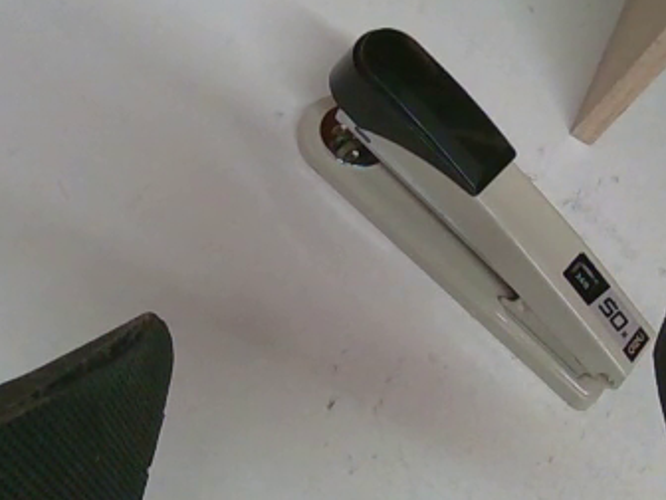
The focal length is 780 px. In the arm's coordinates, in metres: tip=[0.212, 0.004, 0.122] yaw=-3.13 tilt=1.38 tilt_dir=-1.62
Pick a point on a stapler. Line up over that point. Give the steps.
Stapler: pixel (401, 139)
Spot straight below the gripper: (294, 457)
Error right in the image ≈ 0.019 m
Error up in the image ≈ 0.095 m
Image right, in the arm's axes = (cos(yaw), sin(yaw)) = (cos(-3.13), sin(-3.13)) = (-1.000, -0.012)
Image up, in the arm's axes = (-sin(yaw), cos(yaw)) = (0.012, -1.000)
Move = error right × image right + error up × image up = 0.019 × (-1.000, -0.012) + 0.095 × (0.012, -1.000) = (-0.018, -0.095) m
Goal = tip + move = (0.212, 0.004) + (-0.018, -0.095) = (0.194, -0.091) m
Length of the move = √((-0.018)² + (-0.095)²) = 0.097 m
Lined up before moving (within 0.02 m)? 0.097 ≥ 0.02, so no
